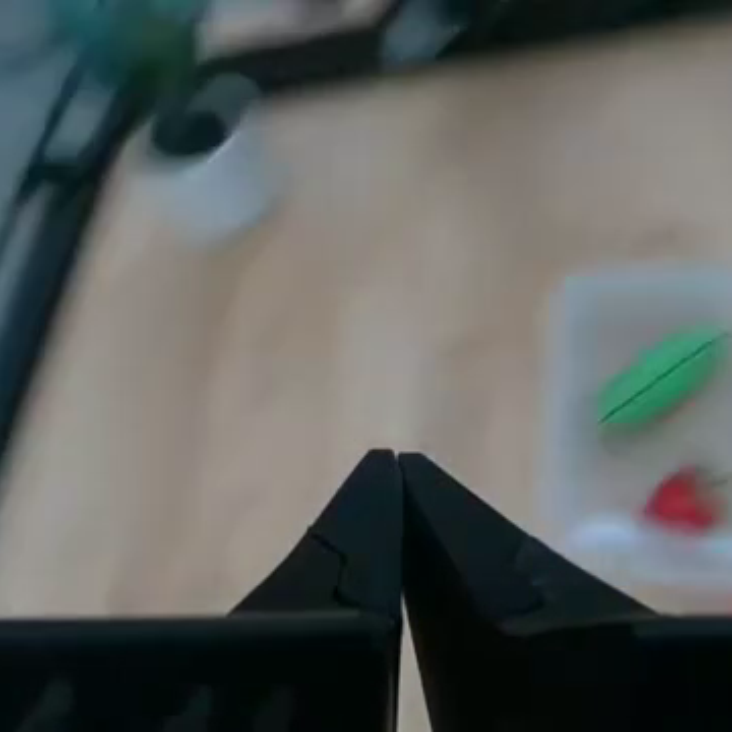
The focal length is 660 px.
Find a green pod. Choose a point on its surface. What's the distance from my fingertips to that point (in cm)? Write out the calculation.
Where the fingertips would meet: pixel (403, 487), depth ≈ 11.0 cm
Green pod: pixel (669, 373), depth ≈ 35.5 cm
Ahead = object depth - fingertip depth = 35.5 - 11.0 = 24.5 cm
Right of the fingertips ≈ 16.7 cm
Down from the fingertips ≈ -1.9 cm
Total distance = √(ahead² + right² + down²) = √(24.5² + 16.7² + (-1.9)²) = 29.7 cm
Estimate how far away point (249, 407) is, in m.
0.449
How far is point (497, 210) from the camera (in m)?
0.478
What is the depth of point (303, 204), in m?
0.534
